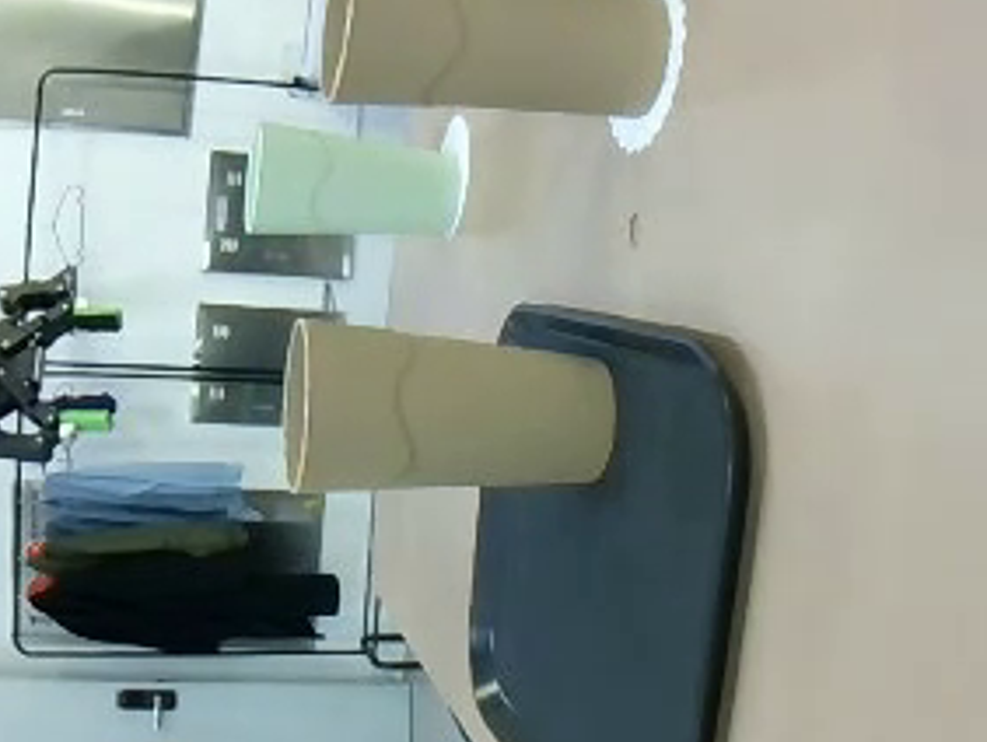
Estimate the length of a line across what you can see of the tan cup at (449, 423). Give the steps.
Physical size ≈ 6.9 cm
Edge pixels: (449, 341), (449, 484)
Size in pixels = 484 - 341 = 143 px
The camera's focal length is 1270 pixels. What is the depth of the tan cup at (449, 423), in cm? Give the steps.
Depth = focal length · physical size / size in pixels = 1270 · 6.9 / 143 = 61.3 cm
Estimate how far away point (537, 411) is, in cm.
61.5
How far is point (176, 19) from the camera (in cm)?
393.0
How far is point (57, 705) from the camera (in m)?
4.372
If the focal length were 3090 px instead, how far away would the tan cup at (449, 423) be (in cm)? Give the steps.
Depth = focal length · physical size / size in pixels = 3090 · 6.9 / 143 = 149.1 cm
